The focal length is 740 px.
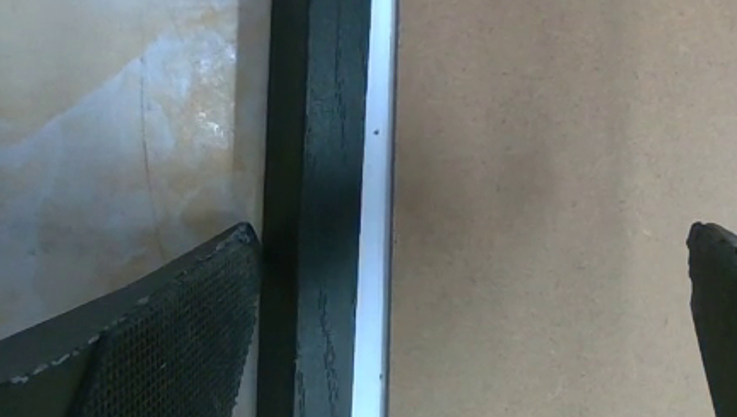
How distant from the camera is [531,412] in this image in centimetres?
19.0

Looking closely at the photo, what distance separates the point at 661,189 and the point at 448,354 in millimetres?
72

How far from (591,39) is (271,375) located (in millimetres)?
107

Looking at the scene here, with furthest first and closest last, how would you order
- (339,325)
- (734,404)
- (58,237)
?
1. (339,325)
2. (58,237)
3. (734,404)

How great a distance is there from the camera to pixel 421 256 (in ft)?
0.562

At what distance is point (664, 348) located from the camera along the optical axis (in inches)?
7.88

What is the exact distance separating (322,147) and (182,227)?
0.031 metres

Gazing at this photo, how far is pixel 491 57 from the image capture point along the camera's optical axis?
16.7 centimetres

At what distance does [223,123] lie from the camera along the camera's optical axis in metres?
0.151

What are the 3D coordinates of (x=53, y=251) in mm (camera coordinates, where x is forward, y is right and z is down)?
(138, -54, 7)

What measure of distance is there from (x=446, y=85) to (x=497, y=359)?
0.069 m

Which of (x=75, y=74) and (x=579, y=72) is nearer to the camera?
(x=75, y=74)

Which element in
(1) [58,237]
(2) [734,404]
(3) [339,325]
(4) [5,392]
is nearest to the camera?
(4) [5,392]

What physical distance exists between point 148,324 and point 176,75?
57mm

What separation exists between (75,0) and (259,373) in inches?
3.17

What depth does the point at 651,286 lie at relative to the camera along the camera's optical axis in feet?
0.639

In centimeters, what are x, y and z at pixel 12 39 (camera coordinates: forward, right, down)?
(12.8, -5.8, -2.8)

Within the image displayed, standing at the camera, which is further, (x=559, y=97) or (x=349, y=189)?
(x=559, y=97)

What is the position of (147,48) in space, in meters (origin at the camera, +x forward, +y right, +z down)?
(0.140, -0.040, -0.030)

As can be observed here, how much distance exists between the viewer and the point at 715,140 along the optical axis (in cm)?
19.2

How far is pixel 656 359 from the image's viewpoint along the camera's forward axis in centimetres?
20.0

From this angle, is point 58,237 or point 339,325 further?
point 339,325

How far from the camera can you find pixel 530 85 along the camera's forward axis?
0.172 m
